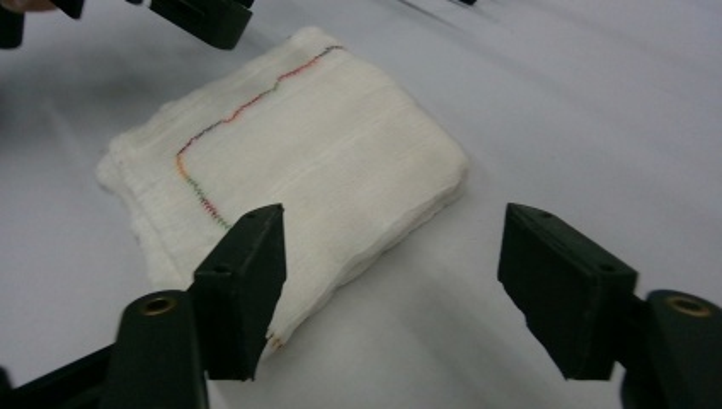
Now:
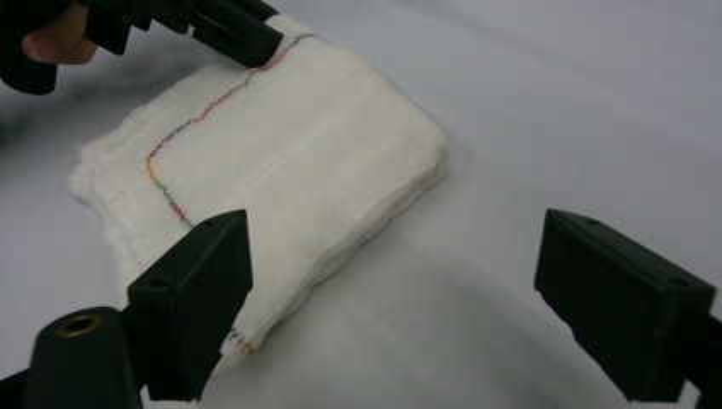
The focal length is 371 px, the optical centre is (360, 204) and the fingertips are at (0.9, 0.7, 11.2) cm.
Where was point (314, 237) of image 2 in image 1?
[343, 242]
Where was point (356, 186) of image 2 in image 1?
[384, 198]
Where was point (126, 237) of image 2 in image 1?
[156, 228]
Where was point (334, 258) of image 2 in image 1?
[360, 263]
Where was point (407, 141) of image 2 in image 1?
[431, 159]
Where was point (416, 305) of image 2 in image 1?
[432, 313]
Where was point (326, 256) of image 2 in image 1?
[354, 260]
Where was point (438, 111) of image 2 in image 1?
[457, 133]
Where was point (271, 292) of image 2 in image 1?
[302, 291]
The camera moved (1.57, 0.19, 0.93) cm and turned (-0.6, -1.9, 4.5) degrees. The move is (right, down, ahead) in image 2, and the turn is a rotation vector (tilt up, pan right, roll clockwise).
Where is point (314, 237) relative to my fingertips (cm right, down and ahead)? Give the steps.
Match in image 1: (343, 242)
Lens distortion: small
With the camera's turn undone = (343, 242) rotated by (0.6, 1.9, -4.5) degrees = (358, 239)
Parallax in x = 358 - 314 = 44 px
Pixels from centre = 358 - 360 = -2 px
Depth = (focal length · move right - pixels from centre · move ahead) / parallax = (371 · 1.57 - (-2) · 0.93) / 44 = (582.47 - (-1.86)) / 44 = 584.33 / 44 = 13.3 cm
Right of the camera = (x - centre x) · depth / focal length = (314 - 360) · 13.3 / 371 = -1.6 cm
Down from the camera = (y - centre y) · depth / focal length = (237 - 204) · 13.3 / 371 = 1.2 cm
From the fingertips = (right, down, depth) - fingertips = (-1.6, 1.2, 13.3) - (0.9, 0.7, 11.2) = (-2.5, 0.5, 2.1) cm
Would the fingertips close on that exact spot? no
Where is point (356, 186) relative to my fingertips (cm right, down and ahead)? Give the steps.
Match in image 1: (384, 198)
Lens distortion: small
With the camera's turn undone = (384, 198) rotated by (0.6, 1.9, -4.5) degrees = (396, 192)
Parallax in x = 396 - 356 = 40 px
Pixels from centre = 396 - 360 = 36 px
Depth = (focal length · move right - pixels from centre · move ahead) / parallax = (371 · 1.57 - 36 · 0.93) / 40 = (582.47 - 33.48) / 40 = 548.99 / 40 = 13.7 cm
Right of the camera = (x - centre x) · depth / focal length = (356 - 360) · 13.7 / 371 = -0.1 cm
Down from the camera = (y - centre y) · depth / focal length = (186 - 204) · 13.7 / 371 = -0.7 cm
From the fingertips = (right, down, depth) - fingertips = (-0.1, -0.7, 13.7) - (0.9, 0.7, 11.2) = (-1.0, -1.4, 2.5) cm
Would the fingertips close on that exact spot? no
